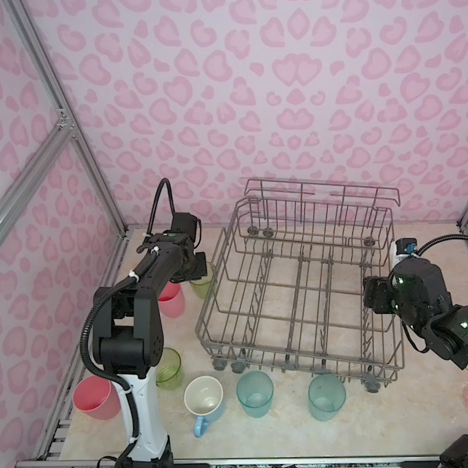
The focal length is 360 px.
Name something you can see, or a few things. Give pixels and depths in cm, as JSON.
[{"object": "white blue ceramic mug", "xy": [201, 391], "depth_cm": 78.1}]
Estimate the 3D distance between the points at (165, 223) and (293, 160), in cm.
51.1
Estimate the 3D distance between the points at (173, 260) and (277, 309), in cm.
40.9
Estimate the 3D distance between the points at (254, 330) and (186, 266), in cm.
25.1
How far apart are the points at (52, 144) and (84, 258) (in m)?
0.342
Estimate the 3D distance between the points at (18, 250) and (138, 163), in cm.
41.6
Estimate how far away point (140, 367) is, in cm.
55.7
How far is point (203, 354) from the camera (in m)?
0.842
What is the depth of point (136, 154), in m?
1.053
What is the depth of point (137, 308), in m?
0.547
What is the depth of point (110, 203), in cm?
116.3
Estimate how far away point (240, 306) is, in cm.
99.3
